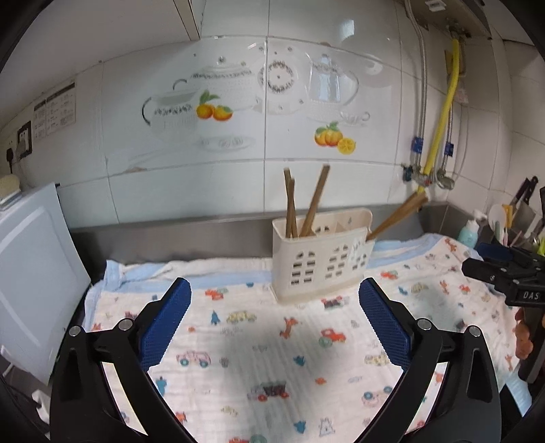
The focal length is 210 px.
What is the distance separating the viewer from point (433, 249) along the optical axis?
19.37 inches

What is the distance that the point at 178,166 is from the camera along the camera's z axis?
0.357 m

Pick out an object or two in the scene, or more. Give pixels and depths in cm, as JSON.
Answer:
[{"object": "cream perforated plastic utensil caddy", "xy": [322, 256], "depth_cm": 32.0}]

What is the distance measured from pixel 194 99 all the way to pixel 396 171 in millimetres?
493

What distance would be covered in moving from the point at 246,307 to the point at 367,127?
1.455 ft

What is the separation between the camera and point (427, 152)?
46.0 cm

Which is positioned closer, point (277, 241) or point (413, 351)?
point (413, 351)

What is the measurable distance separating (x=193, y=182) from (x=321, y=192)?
0.237 metres

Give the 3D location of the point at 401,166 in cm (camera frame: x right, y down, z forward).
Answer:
(32.9, -14.0, 46.6)

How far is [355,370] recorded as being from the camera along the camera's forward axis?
23.3 centimetres

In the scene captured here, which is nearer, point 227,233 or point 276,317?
point 276,317

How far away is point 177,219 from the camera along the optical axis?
396 mm

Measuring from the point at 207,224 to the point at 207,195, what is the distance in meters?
0.056

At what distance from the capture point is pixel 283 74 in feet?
1.051

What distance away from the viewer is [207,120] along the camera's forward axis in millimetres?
333

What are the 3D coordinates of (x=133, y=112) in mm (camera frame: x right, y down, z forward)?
(-263, -200, 286)

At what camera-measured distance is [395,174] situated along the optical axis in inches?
18.59

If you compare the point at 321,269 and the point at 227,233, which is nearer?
the point at 321,269
